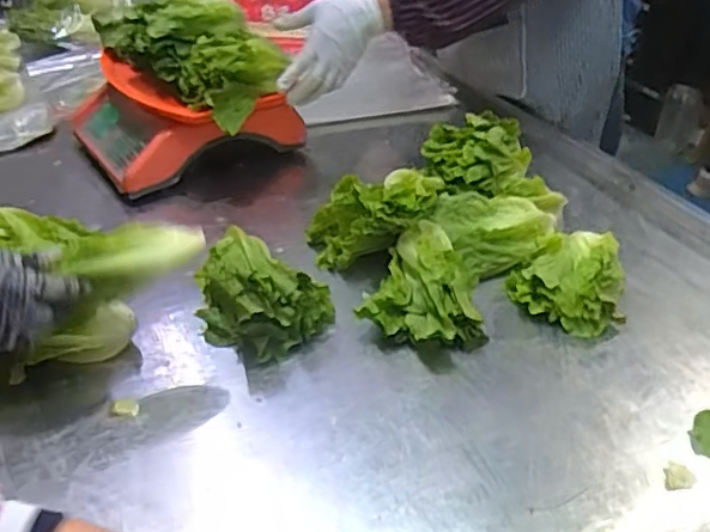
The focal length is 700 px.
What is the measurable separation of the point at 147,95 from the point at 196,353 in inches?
17.57

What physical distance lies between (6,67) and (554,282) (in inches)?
38.92

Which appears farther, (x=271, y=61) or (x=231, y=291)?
(x=271, y=61)

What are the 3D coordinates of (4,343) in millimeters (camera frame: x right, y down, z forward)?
(-306, 68, 604)

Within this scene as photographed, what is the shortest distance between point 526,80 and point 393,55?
36.3cm

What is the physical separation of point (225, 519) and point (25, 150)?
2.487 ft

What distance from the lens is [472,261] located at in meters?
0.857

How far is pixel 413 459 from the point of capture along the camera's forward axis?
2.136 feet

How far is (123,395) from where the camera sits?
28.24 inches

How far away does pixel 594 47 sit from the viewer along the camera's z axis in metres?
1.125

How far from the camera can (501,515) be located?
1.978 feet

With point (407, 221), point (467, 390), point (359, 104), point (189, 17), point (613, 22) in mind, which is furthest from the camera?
point (359, 104)

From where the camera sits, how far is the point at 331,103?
1.298 m

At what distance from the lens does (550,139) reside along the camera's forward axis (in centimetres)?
123.1

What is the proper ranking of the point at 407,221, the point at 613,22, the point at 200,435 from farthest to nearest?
1. the point at 613,22
2. the point at 407,221
3. the point at 200,435

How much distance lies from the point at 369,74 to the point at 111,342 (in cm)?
81.7

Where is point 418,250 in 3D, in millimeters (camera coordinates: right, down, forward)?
(73, -18, 800)

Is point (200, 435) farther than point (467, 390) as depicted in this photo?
No

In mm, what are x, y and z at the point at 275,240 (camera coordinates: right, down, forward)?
(-108, -34, 954)

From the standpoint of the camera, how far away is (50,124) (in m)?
1.170

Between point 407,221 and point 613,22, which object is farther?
point 613,22

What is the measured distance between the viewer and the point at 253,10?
5.597 ft

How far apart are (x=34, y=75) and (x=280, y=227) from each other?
2.349 feet
